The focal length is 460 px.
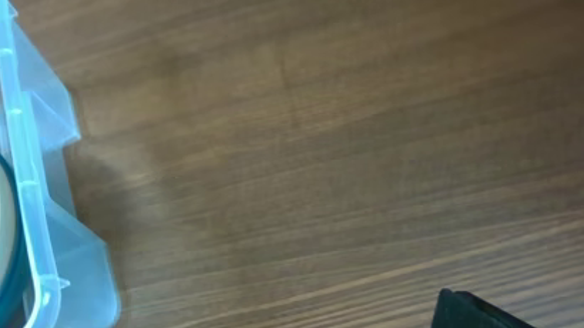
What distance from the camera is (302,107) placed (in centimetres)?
39.8

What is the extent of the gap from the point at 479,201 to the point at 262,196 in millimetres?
159

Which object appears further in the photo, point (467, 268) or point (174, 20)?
point (174, 20)

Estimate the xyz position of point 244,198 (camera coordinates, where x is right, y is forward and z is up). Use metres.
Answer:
(-0.039, 0.373, -0.028)

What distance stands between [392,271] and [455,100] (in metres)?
0.147

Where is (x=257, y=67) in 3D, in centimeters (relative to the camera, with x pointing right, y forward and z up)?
(-3.2, 41.6, 8.7)

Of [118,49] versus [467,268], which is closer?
[467,268]

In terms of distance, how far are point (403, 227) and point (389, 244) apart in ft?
0.055

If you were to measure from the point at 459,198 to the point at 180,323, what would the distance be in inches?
8.90

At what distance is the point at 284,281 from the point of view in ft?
1.143

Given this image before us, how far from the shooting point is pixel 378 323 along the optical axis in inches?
13.22

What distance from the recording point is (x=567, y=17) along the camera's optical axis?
411mm

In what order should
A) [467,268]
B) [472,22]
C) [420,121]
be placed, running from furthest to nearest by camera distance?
[472,22] > [420,121] > [467,268]

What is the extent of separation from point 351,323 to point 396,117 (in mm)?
163

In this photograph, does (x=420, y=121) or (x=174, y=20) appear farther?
(x=174, y=20)

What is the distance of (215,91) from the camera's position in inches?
16.13

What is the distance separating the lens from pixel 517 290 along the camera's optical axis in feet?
1.110

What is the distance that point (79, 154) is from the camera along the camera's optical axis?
0.395 metres

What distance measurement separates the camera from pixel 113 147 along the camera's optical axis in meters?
0.396

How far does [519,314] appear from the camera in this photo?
33.3cm

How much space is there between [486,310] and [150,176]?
336 millimetres

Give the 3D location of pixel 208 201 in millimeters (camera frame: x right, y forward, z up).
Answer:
(-69, 374, -31)

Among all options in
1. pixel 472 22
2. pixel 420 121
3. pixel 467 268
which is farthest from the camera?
pixel 472 22
